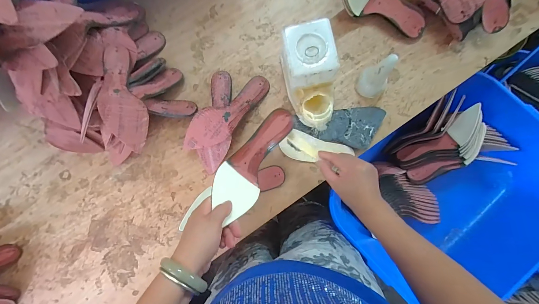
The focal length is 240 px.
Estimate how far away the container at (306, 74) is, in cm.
54.2
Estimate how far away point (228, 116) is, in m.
0.543
